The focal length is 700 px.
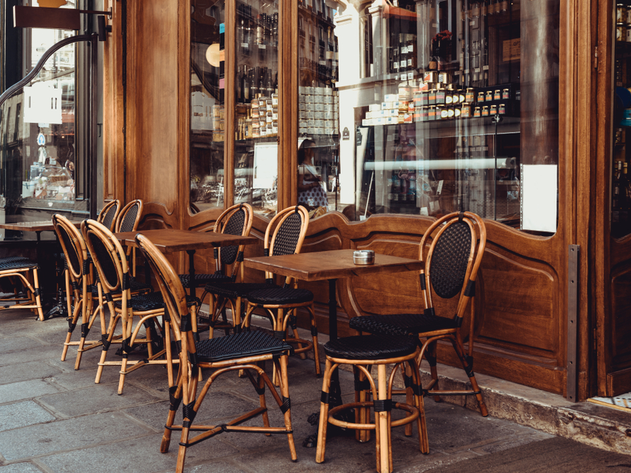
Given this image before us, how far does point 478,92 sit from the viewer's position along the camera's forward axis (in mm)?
3947

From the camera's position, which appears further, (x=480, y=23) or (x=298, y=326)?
(x=298, y=326)

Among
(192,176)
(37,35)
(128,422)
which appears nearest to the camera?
(128,422)

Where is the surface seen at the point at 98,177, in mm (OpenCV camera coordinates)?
(-2324, -630, 7463)

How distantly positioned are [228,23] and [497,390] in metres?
3.89

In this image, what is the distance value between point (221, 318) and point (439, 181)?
96.8 inches

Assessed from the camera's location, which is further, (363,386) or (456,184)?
(456,184)

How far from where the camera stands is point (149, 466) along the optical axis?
2763 millimetres

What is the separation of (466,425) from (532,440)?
0.32 m

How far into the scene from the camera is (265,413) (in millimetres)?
3045

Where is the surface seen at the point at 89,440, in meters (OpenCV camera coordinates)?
(-0.99, 0.89, 3.06)

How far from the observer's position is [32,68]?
27.3 ft

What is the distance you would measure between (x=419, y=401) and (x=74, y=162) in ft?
19.0

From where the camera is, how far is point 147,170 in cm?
711

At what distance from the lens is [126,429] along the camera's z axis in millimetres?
3190

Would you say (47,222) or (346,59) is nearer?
(346,59)

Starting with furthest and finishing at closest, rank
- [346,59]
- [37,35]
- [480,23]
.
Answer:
1. [37,35]
2. [346,59]
3. [480,23]

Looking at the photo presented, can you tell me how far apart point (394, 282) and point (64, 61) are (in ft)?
15.7

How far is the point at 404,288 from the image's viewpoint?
4.23 metres

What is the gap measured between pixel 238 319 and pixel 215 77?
2712 millimetres

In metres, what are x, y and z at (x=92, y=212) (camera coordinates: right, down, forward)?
(-2.32, -0.25, 7.27)

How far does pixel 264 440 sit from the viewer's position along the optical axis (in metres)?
3.06

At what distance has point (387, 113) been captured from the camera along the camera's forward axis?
455 cm
